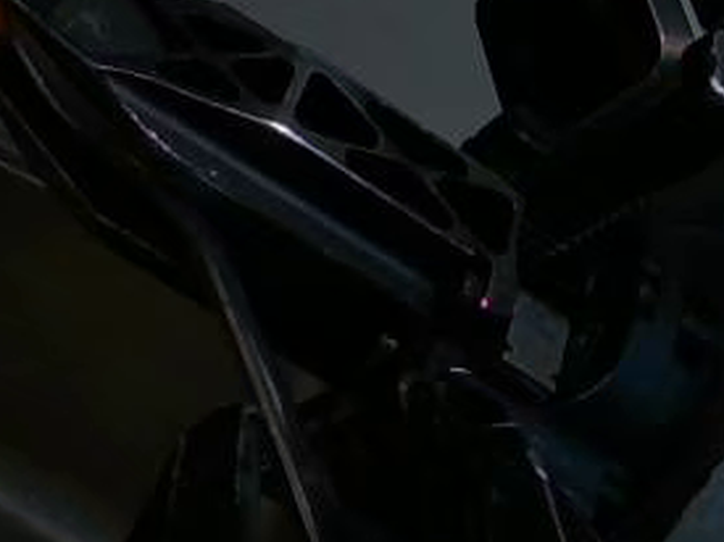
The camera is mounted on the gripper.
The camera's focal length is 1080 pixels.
extra depth of pixel (35, 438) over pixel (538, 509): 47.9 centimeters.
pixel (538, 509) → pixel (667, 535) length: 6.7 centimeters.
pixel (35, 438) distance from pixel (177, 480): 51.3 centimeters.
